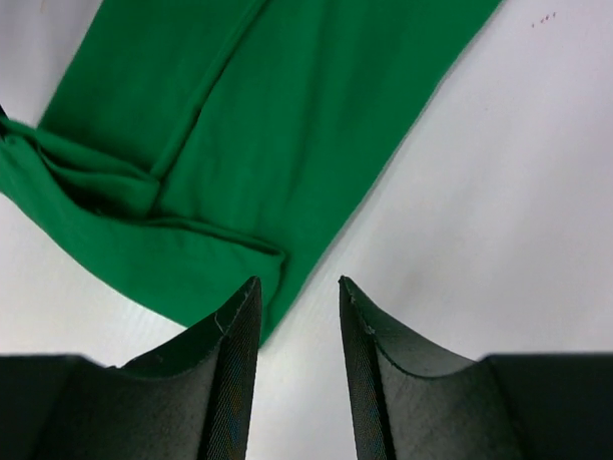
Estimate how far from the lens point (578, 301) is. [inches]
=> 8.9 inches
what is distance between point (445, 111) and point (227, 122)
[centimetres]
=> 13.0 centimetres
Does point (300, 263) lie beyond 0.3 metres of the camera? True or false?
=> false
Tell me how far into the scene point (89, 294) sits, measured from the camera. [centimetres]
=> 26.0 centimetres
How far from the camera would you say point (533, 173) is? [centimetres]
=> 22.6 centimetres
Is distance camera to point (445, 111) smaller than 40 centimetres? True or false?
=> true
